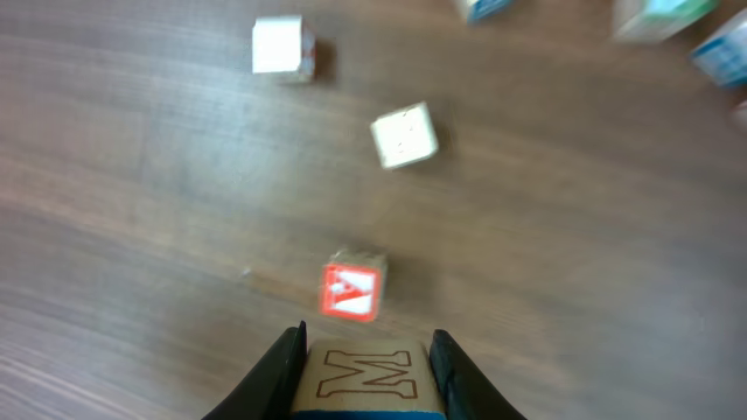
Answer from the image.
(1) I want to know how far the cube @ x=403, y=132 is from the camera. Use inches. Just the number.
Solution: 9.1
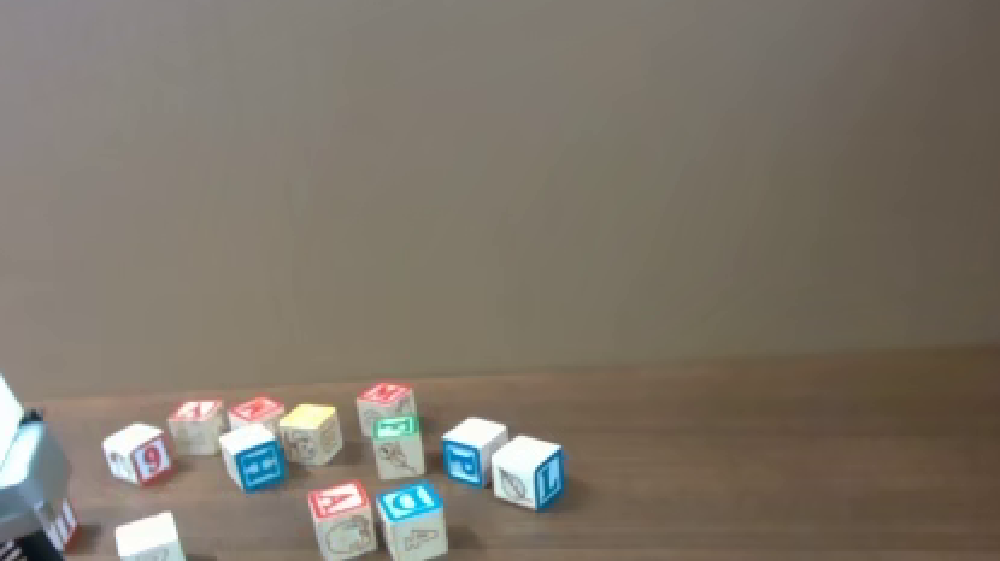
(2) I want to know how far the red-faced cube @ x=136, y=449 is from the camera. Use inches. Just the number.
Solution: 20.5
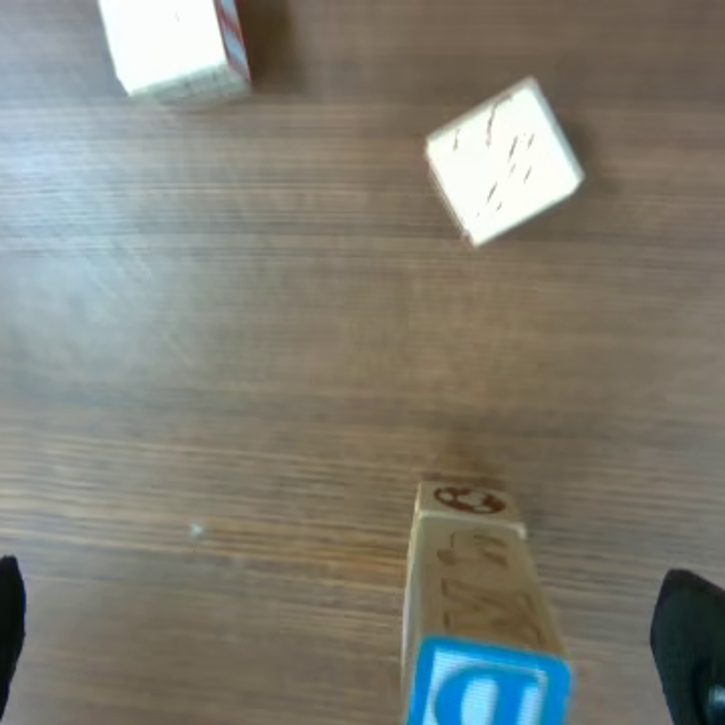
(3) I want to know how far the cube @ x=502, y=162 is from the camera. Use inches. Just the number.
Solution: 6.7
